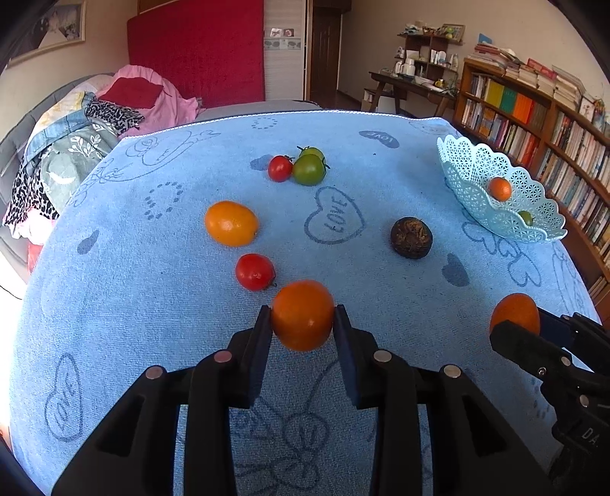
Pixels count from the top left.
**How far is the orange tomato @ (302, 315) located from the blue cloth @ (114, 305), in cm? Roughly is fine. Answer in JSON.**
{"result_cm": 15}

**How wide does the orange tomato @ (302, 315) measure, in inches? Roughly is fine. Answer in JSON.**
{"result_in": 1}

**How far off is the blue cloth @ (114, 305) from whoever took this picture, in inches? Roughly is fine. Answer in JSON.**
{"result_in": 5}

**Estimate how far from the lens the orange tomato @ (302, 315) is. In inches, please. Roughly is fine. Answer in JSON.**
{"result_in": 4}

